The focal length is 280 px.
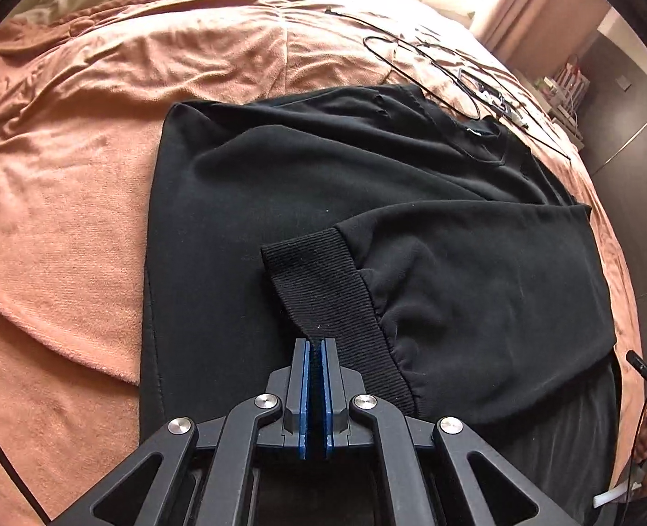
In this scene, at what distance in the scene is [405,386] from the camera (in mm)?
135

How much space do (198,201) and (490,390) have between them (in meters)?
0.230

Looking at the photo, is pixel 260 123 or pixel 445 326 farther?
pixel 260 123

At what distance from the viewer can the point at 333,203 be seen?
0.601 feet

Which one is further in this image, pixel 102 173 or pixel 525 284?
pixel 525 284

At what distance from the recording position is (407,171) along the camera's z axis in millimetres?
214

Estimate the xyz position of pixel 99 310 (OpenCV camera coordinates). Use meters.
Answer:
(-0.131, 0.026, 0.124)

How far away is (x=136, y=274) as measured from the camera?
0.462ft

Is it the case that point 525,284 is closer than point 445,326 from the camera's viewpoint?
No

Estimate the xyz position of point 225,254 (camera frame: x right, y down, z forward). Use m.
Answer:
(-0.055, -0.005, 0.152)

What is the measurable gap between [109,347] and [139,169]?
0.134m

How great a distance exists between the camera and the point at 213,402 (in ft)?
0.381

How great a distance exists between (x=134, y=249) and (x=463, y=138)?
31.8cm

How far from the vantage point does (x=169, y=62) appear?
21.1 cm

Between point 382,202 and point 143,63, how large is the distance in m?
0.297

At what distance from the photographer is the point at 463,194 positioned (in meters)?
0.226

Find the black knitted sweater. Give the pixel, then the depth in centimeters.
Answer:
(291, 195), 17.9 centimeters

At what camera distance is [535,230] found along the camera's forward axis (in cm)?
24.3

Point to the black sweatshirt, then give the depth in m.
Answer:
(310,177), 0.187 m
